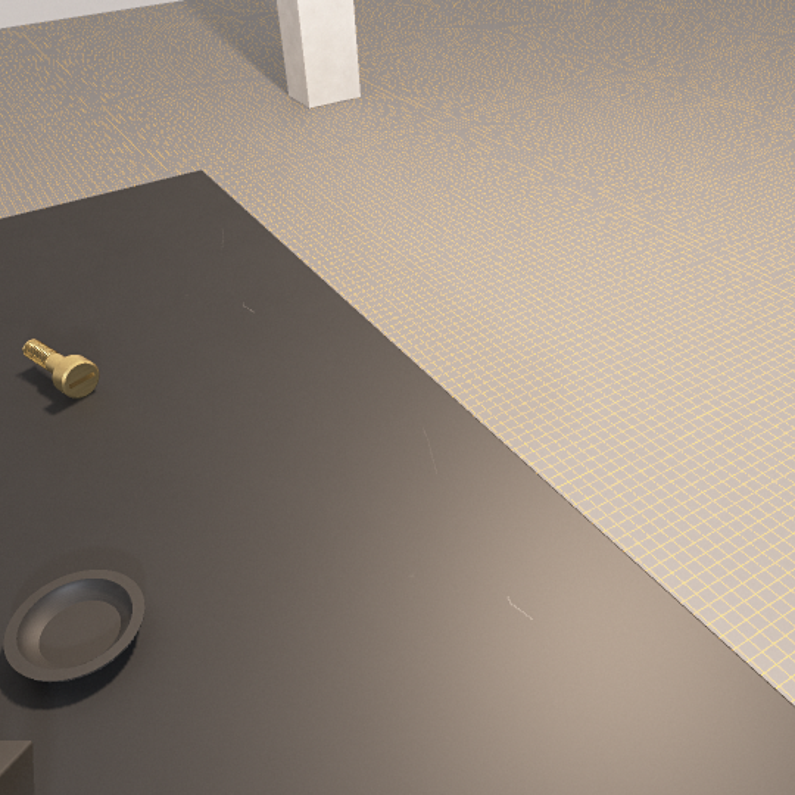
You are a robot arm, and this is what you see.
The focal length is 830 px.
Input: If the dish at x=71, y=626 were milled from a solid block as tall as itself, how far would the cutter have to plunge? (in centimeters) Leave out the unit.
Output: 0.7
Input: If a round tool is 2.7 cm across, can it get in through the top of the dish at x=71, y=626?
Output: yes
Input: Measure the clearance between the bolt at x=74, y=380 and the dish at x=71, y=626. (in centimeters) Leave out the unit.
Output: 13.8
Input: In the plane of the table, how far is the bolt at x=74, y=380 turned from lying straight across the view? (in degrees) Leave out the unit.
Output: 41
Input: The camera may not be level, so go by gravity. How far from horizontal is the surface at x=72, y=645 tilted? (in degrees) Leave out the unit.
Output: 0
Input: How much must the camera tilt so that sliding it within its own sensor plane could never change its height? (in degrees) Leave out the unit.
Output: 53
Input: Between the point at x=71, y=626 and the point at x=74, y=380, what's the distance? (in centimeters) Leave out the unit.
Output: 16.4
